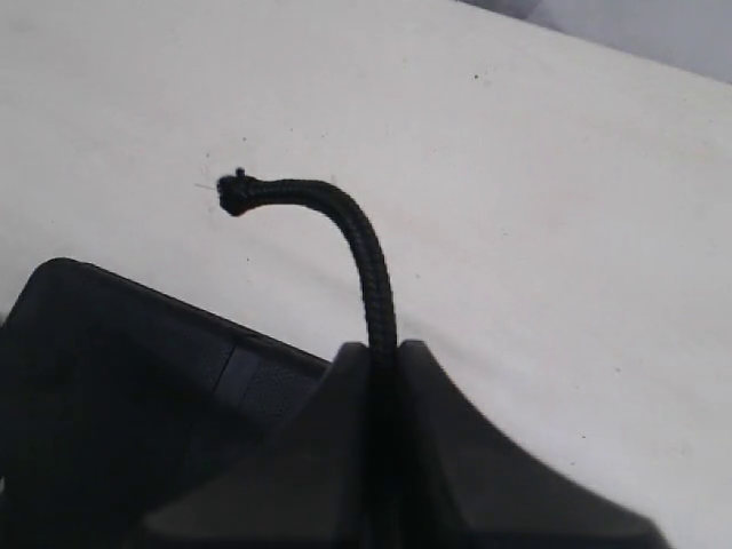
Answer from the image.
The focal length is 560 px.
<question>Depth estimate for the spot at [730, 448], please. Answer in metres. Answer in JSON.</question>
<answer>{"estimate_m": 0.246}</answer>
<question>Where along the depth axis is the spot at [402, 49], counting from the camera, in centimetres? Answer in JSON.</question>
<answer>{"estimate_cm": 33.2}</answer>
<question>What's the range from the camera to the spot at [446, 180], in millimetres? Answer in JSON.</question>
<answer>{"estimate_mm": 303}</answer>
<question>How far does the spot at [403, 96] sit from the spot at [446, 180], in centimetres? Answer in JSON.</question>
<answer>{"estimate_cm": 5.8}</answer>
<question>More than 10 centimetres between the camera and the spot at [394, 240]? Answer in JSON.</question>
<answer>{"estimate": true}</answer>
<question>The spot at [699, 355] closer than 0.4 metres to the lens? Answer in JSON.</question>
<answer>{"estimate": true}</answer>
